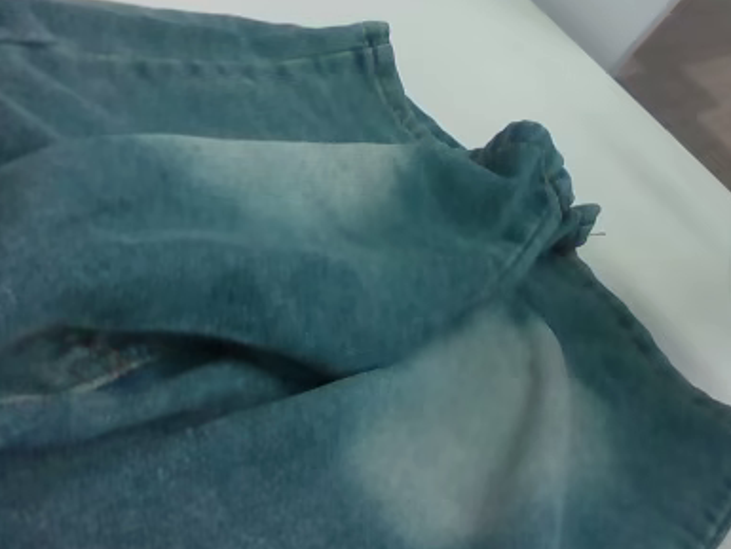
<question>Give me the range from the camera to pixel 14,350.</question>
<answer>~29.3cm</answer>
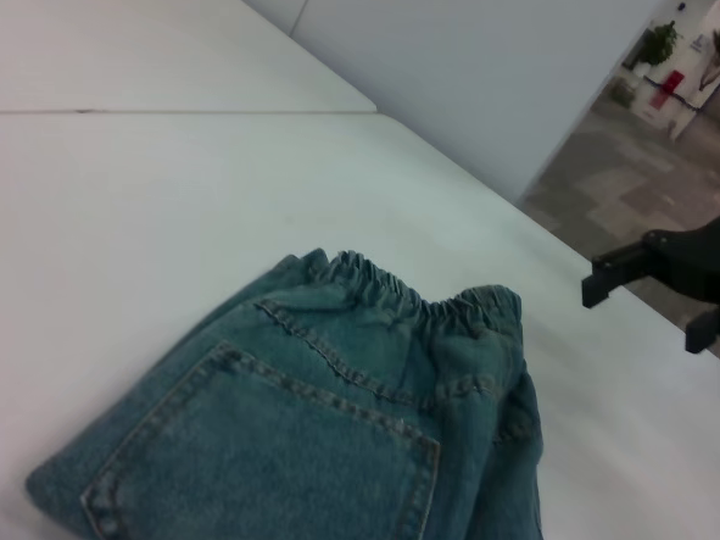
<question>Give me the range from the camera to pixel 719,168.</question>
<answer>~592.0cm</answer>
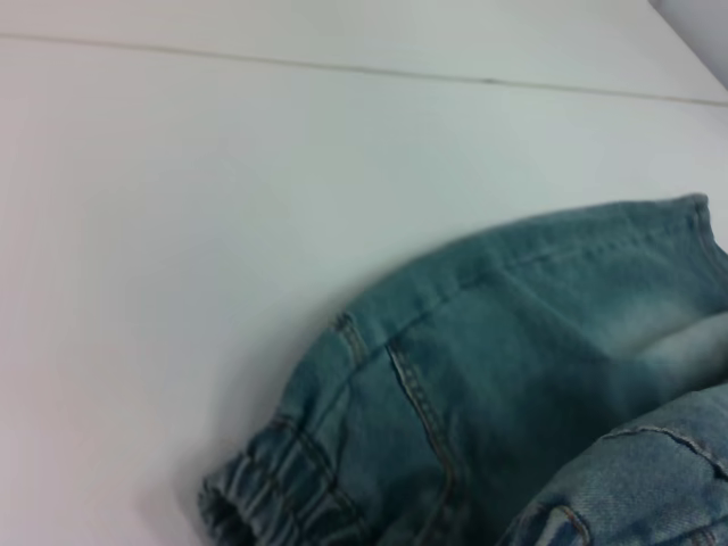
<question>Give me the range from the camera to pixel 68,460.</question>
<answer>~24.0cm</answer>
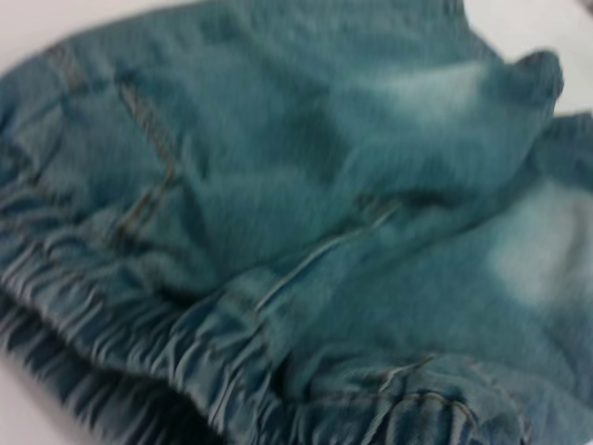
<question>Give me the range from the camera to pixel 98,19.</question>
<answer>~30.7cm</answer>
